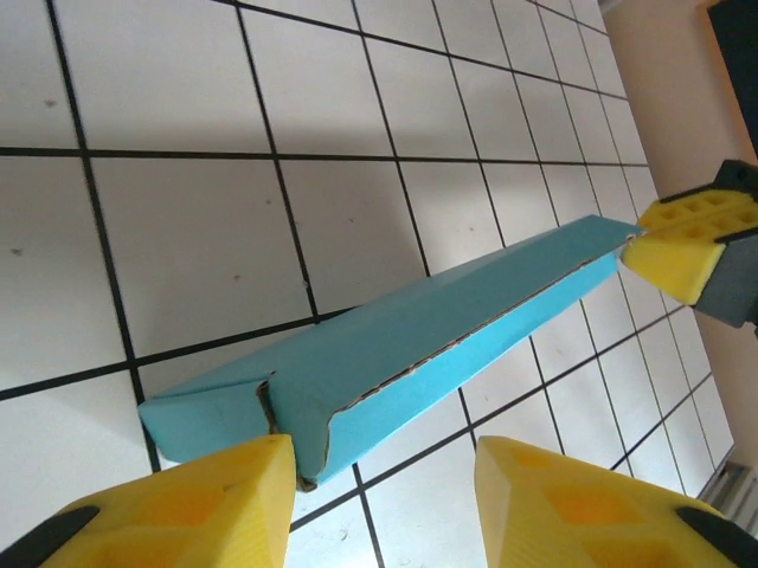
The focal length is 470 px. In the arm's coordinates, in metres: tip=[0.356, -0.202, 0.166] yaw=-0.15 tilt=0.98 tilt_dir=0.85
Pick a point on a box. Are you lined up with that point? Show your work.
Box: pixel (438, 343)
Where the gripper would land if lowered straight down: (325, 454)
Gap right in the picture ≈ 0.031 m
Gap up in the picture ≈ 0.029 m
Picture right, in the arm's axes = (cos(yaw), sin(yaw)) = (cos(-0.15), sin(-0.15)) = (0.989, -0.149)
Picture up, in the arm's axes = (-sin(yaw), cos(yaw)) = (0.149, 0.989)
Move = gap right * picture right + gap up * picture up = 0.031 * (0.989, -0.149) + 0.029 * (0.149, 0.989) = (0.035, 0.024) m
Goal = tip + move = (0.356, -0.202) + (0.035, 0.024) = (0.391, -0.178) m
Distance to move = sqrt(0.035^2 + 0.024^2) = 0.042 m
Lined up (within 0.02 m)? 0.042 >= 0.02, so no
